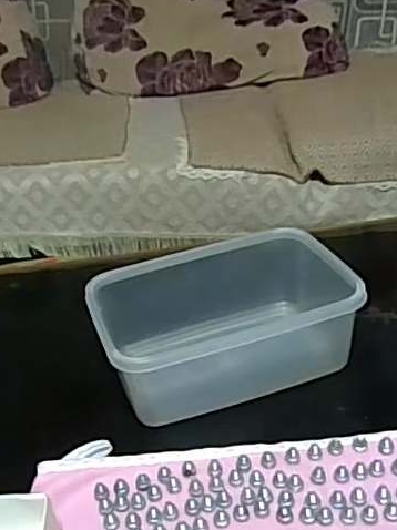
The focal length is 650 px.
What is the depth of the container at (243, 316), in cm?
65.3
